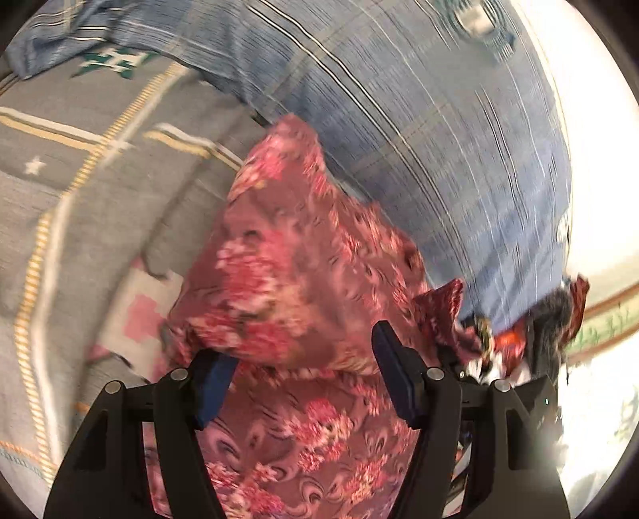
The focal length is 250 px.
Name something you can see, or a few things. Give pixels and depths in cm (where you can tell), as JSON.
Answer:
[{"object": "small pink-and-white cloth", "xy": [136, 315], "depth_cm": 9.1}, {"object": "blue striped sheet", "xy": [419, 132], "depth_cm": 23.7}, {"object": "pink floral garment", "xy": [304, 256]}]

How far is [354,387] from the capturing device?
0.167 m

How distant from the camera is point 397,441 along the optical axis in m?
0.185

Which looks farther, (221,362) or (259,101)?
(259,101)

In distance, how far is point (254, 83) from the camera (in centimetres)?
20.2

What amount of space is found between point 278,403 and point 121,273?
0.107 metres

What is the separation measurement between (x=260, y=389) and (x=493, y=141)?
1.232 ft

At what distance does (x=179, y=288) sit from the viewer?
0.363 feet

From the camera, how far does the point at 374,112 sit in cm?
22.6

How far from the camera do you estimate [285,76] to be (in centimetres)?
20.0

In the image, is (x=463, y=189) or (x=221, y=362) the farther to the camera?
(x=463, y=189)

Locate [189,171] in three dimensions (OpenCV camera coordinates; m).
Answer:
(-0.073, -0.056, 0.128)

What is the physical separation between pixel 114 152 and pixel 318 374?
7.42 inches

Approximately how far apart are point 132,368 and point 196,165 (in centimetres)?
12.0

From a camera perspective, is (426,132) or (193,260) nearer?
(193,260)

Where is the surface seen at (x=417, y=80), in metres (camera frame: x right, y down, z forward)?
(0.118, -0.202, 0.197)

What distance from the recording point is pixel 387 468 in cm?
16.4

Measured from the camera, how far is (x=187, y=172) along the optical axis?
0.416 ft
